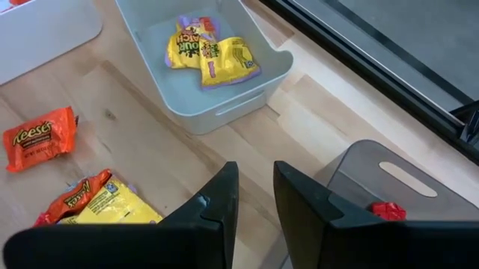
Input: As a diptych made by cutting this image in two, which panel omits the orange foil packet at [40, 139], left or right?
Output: Right
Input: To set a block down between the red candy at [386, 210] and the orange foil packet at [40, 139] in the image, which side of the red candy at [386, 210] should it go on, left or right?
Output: Left
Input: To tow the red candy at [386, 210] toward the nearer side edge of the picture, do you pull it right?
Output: Yes
